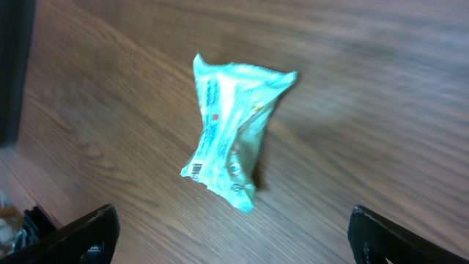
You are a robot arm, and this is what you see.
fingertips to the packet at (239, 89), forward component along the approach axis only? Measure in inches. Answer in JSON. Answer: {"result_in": 4.4}
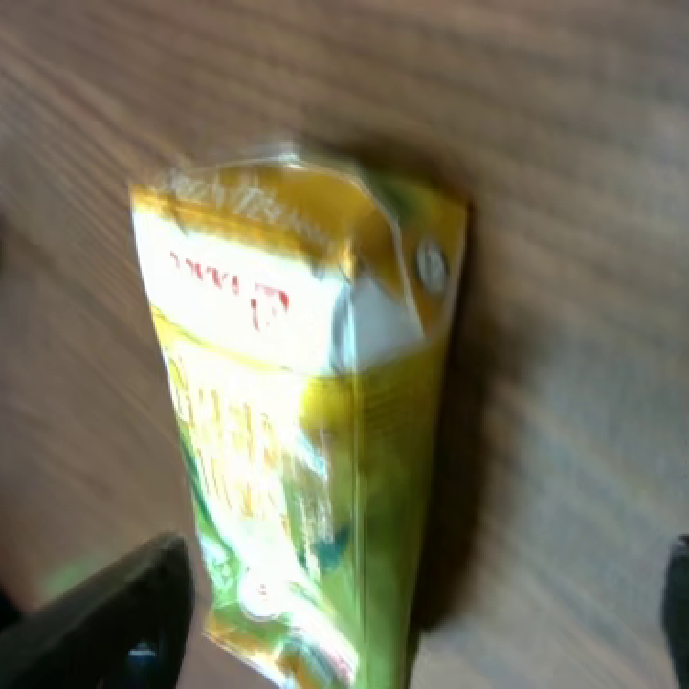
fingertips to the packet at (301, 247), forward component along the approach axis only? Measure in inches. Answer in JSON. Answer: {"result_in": 1.0}
